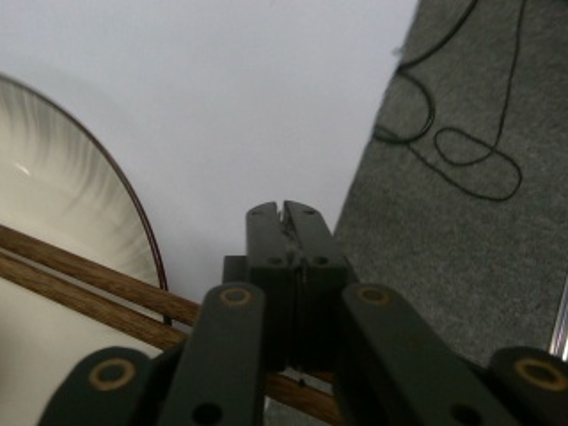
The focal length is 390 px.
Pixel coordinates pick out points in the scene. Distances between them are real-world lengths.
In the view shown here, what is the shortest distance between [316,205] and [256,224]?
0.068 m

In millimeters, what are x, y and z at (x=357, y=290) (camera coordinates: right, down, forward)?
(14, 15, 74)

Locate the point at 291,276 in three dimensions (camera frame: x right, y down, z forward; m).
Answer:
(0.001, 0.013, 0.081)

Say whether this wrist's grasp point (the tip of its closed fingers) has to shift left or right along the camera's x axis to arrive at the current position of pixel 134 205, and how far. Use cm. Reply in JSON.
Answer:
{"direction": "left", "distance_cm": 4.6}

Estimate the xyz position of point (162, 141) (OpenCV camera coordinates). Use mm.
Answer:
(-50, -30, 156)

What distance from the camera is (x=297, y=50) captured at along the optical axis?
171mm

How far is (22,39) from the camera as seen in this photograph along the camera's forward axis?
153 millimetres

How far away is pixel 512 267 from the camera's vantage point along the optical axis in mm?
918

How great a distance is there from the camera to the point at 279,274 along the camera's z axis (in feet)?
0.261

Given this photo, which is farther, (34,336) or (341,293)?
(34,336)

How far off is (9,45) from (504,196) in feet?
3.315

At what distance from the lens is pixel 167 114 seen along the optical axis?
0.158 meters

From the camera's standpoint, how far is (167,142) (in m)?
0.156

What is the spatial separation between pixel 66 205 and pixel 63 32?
3.15 inches

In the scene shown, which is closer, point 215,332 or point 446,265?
point 215,332

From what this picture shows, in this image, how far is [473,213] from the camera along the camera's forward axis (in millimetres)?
923

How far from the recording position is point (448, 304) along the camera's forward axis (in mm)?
878

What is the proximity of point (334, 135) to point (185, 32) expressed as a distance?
79 mm

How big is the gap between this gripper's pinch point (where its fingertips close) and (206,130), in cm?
6.9

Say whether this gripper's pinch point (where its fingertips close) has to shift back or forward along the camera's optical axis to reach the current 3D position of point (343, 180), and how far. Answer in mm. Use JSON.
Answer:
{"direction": "forward", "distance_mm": 53}

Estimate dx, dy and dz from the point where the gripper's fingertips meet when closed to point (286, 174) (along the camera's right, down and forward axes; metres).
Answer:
(0.003, -0.022, 0.049)

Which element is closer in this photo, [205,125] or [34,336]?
[34,336]

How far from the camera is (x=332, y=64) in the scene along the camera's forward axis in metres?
0.173

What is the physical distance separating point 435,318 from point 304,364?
0.873 m

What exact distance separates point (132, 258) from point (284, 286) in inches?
2.74

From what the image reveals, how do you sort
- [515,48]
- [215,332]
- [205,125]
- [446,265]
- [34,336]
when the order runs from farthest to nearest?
[515,48]
[446,265]
[205,125]
[34,336]
[215,332]

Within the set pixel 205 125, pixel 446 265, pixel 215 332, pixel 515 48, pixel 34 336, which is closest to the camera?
pixel 215 332
